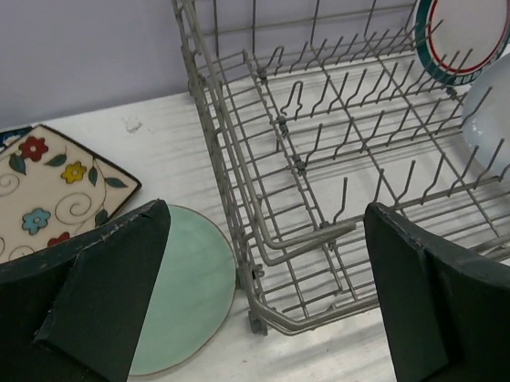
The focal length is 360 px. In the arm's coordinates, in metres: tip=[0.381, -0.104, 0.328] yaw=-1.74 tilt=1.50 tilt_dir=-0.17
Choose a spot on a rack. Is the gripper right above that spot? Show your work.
Rack: pixel (324, 127)
Going straight down, the gripper lands at: (256, 311)
Offset right in the picture ≈ 0.098 m
Offset up in the picture ≈ 0.320 m
Picture right, in the arm's axes = (cos(yaw), sin(yaw)) = (cos(-1.74), sin(-1.74)) = (-0.168, -0.986)
Picture up, in the arm's axes = (-sin(yaw), cos(yaw)) = (0.986, -0.168)
Move = offset right × picture right + offset up × picture up = 0.098 × (-0.168, -0.986) + 0.320 × (0.986, -0.168) = (0.299, -0.150) m
New position = tip + move = (0.381, -0.104) + (0.299, -0.150) = (0.680, -0.254) m
Length of the move = √(0.299² + (-0.150)²) = 0.335 m
Lined up (within 0.02 m)? 0.335 ≥ 0.02, so no
